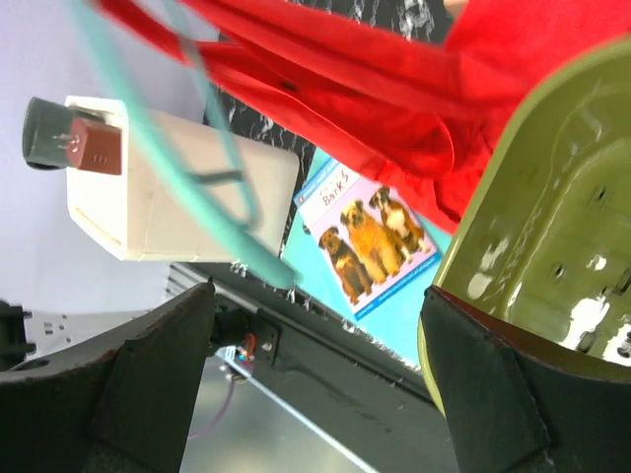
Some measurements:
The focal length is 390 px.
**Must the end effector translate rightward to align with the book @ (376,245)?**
yes

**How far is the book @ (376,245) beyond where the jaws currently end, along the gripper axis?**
24.8 cm forward.

